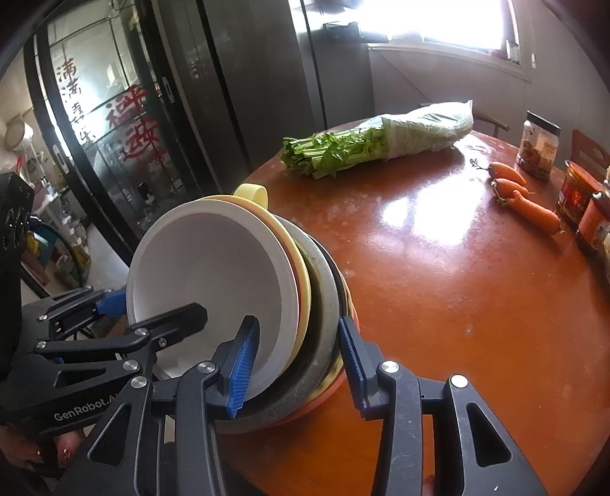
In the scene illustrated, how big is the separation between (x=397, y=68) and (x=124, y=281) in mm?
2233

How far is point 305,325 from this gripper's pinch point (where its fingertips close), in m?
0.03

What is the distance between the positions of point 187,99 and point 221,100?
40.3 centimetres

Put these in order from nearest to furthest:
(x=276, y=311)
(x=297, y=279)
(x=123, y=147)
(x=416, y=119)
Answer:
1. (x=297, y=279)
2. (x=276, y=311)
3. (x=416, y=119)
4. (x=123, y=147)

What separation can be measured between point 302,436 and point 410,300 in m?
0.14

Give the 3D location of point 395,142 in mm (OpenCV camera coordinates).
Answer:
(148, -186, 315)

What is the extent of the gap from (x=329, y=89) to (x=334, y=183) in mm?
735

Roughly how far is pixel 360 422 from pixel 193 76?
1.55 meters

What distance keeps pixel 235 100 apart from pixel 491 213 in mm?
1128

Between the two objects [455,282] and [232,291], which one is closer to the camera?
[232,291]

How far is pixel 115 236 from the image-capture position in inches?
45.16

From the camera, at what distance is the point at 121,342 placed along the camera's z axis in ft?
0.27

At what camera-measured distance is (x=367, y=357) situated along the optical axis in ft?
0.27

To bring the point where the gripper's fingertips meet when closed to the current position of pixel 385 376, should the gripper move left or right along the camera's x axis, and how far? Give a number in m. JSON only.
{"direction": "right", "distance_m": 0.028}

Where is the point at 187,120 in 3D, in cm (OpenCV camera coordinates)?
(-75.4, -93.0, 122.6)

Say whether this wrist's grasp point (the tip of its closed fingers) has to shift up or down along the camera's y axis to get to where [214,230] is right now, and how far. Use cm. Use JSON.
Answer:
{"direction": "up", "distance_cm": 5.4}

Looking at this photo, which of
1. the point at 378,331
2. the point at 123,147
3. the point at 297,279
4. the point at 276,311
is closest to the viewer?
the point at 297,279

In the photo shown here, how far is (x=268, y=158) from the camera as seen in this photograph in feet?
3.57

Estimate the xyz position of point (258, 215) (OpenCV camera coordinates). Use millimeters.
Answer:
(-20, -22, 109)

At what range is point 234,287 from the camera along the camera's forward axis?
0.458ft

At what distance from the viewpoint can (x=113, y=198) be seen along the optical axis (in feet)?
3.55

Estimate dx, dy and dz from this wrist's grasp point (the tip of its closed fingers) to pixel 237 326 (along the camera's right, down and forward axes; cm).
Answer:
(-4.0, 0.4, 0.8)

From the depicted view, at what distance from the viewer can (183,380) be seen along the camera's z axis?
0.215 feet

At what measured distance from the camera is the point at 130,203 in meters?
1.20

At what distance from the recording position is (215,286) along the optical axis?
142mm

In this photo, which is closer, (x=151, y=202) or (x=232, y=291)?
(x=232, y=291)

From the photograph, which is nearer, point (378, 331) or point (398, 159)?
point (378, 331)
